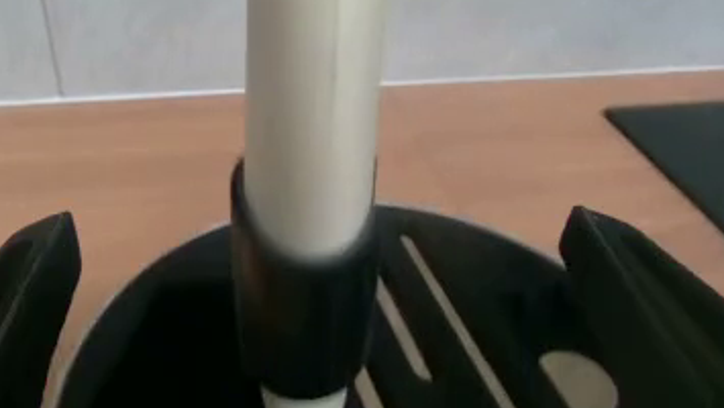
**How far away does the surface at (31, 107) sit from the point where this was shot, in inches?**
Around 22.4 inches

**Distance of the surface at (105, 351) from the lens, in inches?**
Around 5.5 inches

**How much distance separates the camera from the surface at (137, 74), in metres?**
Around 0.618 metres

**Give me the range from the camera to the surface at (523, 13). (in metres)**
Around 0.710 metres

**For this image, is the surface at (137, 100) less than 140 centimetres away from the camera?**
Yes

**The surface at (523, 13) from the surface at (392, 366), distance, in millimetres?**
Around 619 millimetres

